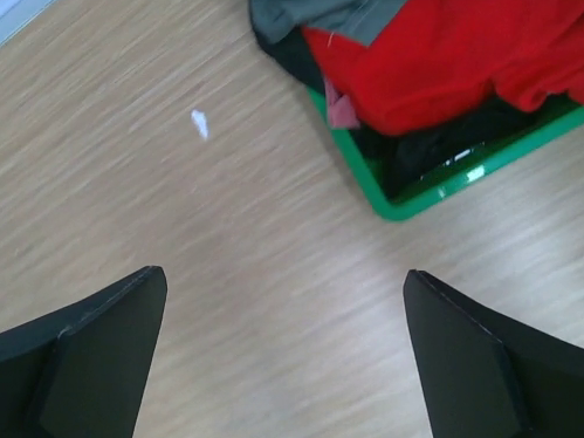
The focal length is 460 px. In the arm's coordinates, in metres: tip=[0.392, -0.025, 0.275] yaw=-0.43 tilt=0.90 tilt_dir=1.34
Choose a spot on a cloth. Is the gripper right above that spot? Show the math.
Cloth: at (570, 27)
Where the gripper would land: (359, 244)
Error right in the picture ~ 0.133 m
Error up in the picture ~ 0.134 m
Picture right, in the arm's axes = (cos(yaw), sin(yaw)) = (cos(-0.43), sin(-0.43)) = (0.909, -0.417)
Picture up, in the arm's axes = (-sin(yaw), cos(yaw)) = (0.417, 0.909)
Move = error right * picture right + error up * picture up = 0.133 * (0.909, -0.417) + 0.134 * (0.417, 0.909) = (0.177, 0.066) m
New position = tip + move = (0.392, -0.025) + (0.177, 0.066) = (0.569, 0.041) m
Length of the move = sqrt(0.177**2 + 0.066**2) = 0.189 m
Lined up (within 0.02 m)? 0.189 >= 0.02, so no
